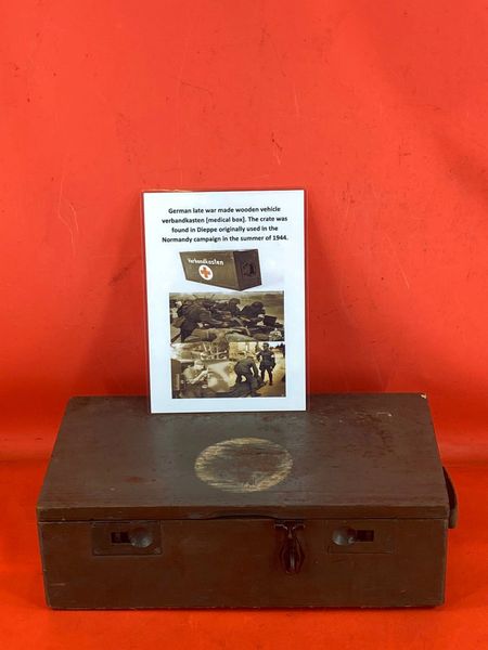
viewer distance to the box lid at [246, 462] = 4.3 ft.
camera range to the metal latch at [291, 546] = 4.1 ft.
the wooden box at [246, 508] depth from viewpoint = 4.1 ft.
3D distance between the wooden box at [246, 508] and the metal latch at [291, 546] = 0.2 ft.
the box side panel at [242, 564] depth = 4.1 ft.
depth to the white paper sign at [226, 300] = 4.6 ft.
the spot at [324, 443] z-depth = 4.4 ft.
